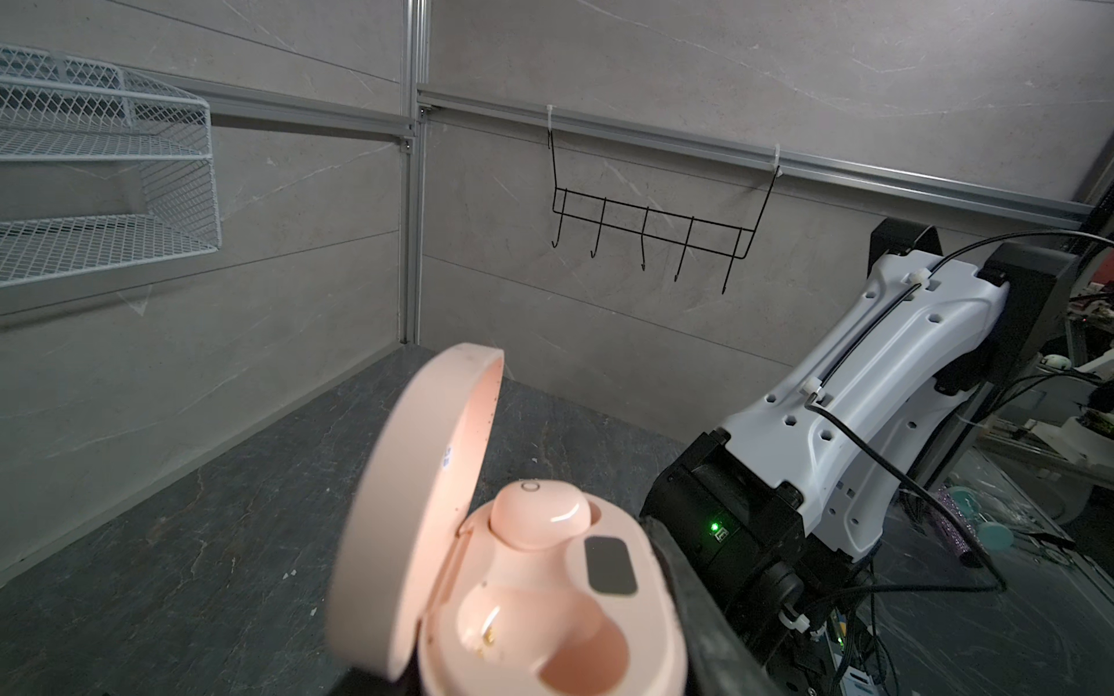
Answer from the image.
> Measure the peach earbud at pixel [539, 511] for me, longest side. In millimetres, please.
21 millimetres
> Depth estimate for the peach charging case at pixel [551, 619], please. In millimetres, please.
64 millimetres
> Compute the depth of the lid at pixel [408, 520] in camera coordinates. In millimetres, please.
56 millimetres
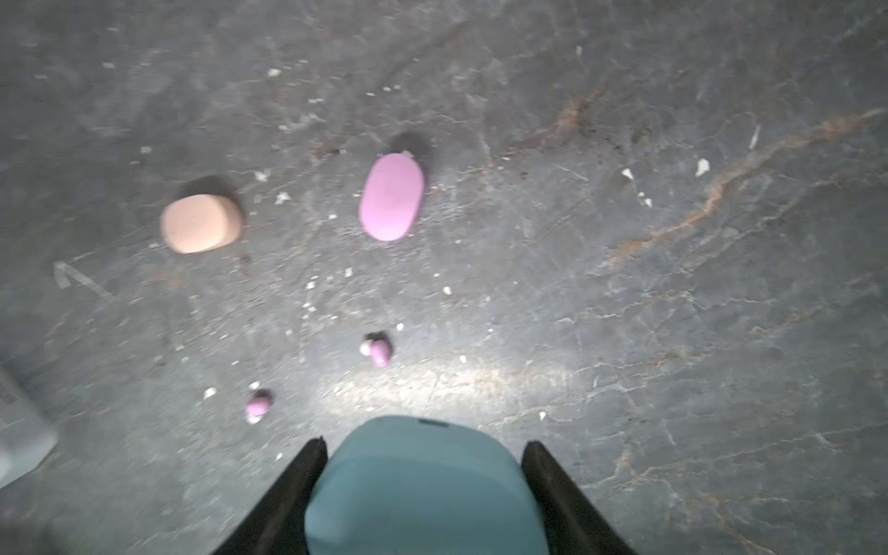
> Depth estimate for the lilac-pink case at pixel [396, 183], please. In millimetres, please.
222 millimetres
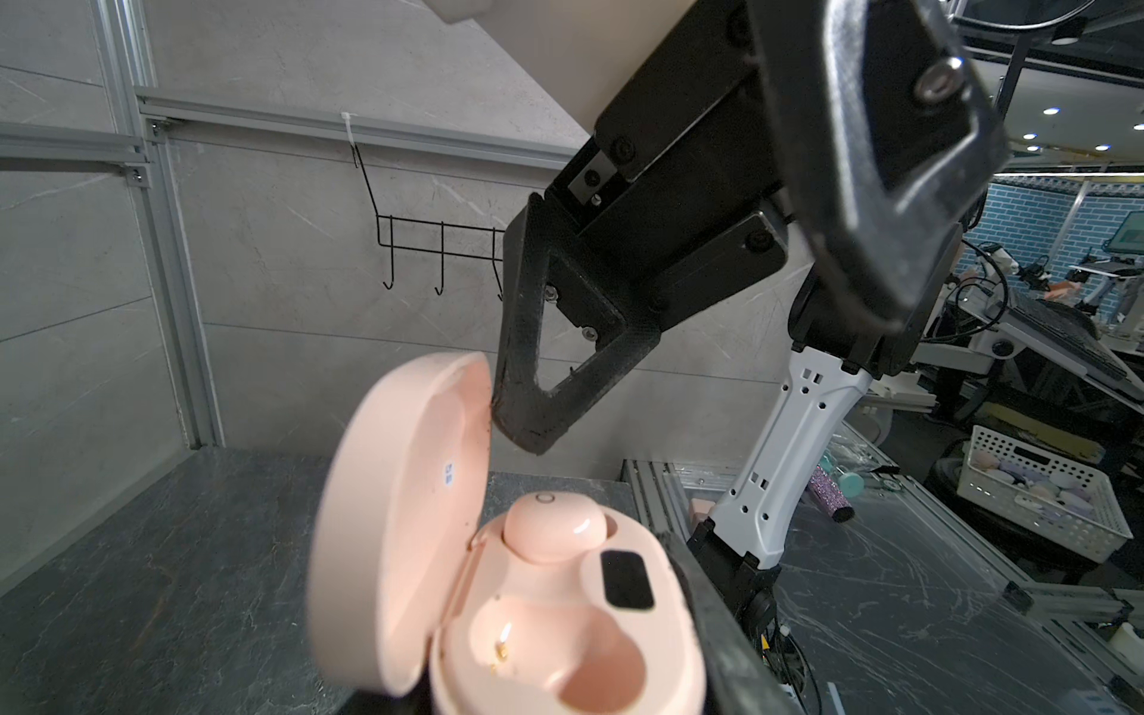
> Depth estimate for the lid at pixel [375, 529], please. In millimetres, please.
45 millimetres
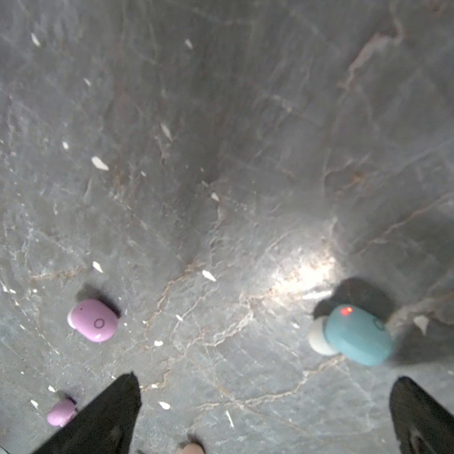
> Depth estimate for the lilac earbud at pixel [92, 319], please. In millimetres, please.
129 millimetres
